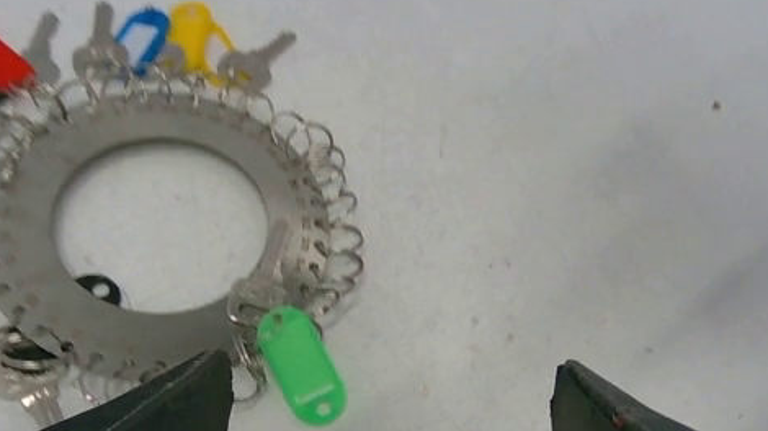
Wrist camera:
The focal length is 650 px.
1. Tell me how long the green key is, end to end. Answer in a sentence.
Judging from the image, the green key is about 49 mm long.
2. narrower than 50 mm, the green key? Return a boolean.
True
